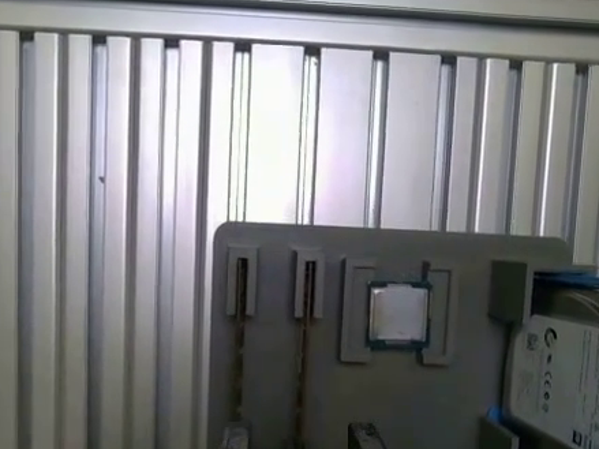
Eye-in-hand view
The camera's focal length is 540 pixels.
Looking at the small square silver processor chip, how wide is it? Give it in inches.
1.3
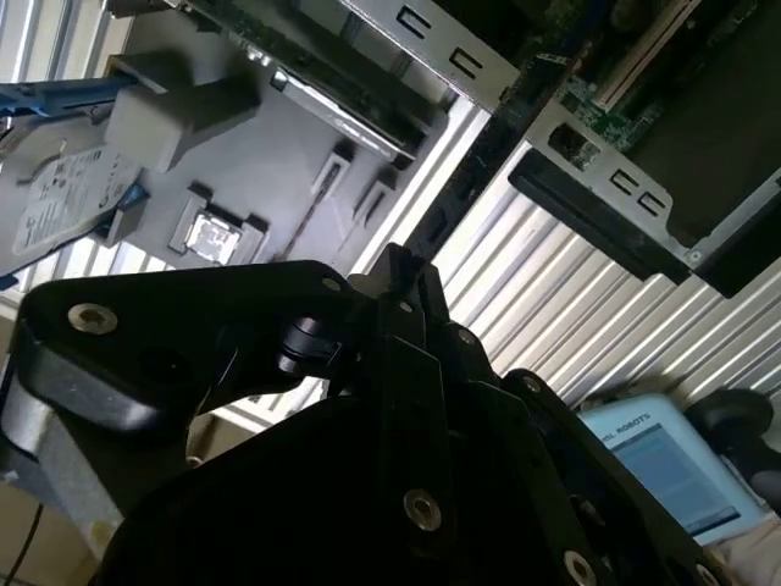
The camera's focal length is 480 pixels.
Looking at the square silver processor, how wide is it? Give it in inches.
1.4
